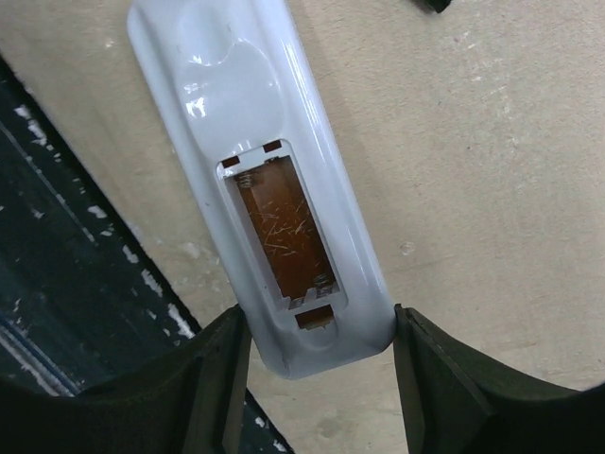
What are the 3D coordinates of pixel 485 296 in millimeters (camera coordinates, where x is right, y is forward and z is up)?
(86, 187, -33)

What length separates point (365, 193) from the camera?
0.539 feet

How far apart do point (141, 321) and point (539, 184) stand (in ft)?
0.59

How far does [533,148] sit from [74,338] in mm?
207

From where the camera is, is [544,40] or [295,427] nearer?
[544,40]

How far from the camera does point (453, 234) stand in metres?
0.17

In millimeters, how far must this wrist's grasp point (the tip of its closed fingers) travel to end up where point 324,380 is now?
71

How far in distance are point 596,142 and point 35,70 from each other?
8.32 inches

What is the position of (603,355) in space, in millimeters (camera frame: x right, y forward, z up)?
(161, 206, -68)

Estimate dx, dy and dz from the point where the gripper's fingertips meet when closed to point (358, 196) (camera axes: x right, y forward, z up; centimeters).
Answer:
(1.5, 1.7, 4.0)

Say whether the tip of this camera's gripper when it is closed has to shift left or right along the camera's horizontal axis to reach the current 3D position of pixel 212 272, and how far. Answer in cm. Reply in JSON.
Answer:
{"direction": "left", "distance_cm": 4.5}

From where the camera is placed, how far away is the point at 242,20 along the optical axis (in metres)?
0.12

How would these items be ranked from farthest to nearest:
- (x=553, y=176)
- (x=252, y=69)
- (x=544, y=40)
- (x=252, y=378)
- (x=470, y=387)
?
(x=252, y=378) > (x=553, y=176) > (x=544, y=40) > (x=252, y=69) > (x=470, y=387)

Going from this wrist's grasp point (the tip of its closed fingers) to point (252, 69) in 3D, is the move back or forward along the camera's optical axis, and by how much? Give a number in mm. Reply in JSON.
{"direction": "back", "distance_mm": 24}

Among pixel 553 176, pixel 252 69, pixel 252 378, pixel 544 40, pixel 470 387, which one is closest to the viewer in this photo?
pixel 470 387

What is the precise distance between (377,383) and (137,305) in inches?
4.71

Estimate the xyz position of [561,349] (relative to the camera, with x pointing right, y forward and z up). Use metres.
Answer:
(0.135, 0.202, -0.064)

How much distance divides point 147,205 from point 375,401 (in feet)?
0.48

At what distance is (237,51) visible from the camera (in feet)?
0.40

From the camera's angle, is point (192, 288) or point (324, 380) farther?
point (324, 380)

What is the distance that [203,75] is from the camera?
0.406 ft

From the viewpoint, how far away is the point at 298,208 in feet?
0.45

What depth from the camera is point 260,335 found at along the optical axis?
0.14 meters

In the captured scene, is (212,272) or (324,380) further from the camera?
(324,380)

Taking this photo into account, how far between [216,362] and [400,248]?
10.3 centimetres

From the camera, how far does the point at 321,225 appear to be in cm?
13.1

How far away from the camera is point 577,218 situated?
0.570ft
